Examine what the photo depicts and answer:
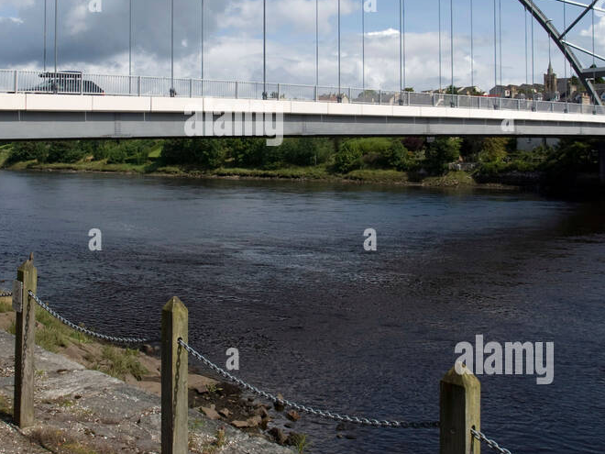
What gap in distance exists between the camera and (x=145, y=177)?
7709 centimetres

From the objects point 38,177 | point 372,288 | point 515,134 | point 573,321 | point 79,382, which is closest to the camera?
point 79,382

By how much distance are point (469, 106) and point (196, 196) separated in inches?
951

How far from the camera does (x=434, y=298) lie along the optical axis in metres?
20.9

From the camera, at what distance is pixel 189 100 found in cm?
2026

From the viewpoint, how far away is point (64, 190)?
58.4m

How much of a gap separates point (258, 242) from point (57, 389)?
21669mm

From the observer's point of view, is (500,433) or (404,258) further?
(404,258)

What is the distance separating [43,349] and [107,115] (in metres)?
9.38

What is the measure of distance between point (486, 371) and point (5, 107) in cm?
1186

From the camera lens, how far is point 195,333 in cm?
1583

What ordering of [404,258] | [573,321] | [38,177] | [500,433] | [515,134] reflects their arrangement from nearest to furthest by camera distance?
[500,433]
[573,321]
[404,258]
[515,134]
[38,177]

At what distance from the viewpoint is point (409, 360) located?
14.4 m

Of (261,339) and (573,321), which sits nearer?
(261,339)

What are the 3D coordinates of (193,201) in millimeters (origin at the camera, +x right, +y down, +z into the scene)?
(-7244, -1719, 48408)

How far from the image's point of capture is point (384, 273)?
2416 centimetres

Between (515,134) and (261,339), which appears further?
(515,134)

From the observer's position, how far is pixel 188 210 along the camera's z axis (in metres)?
42.0

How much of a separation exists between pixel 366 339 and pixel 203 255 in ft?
37.3

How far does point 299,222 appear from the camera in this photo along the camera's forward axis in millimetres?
37637

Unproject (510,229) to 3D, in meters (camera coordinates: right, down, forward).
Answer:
(10.14, 0.06, 37.58)

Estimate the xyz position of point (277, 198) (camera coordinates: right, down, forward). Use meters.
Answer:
(-1.87, -2.07, 52.64)

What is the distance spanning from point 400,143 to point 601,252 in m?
44.4
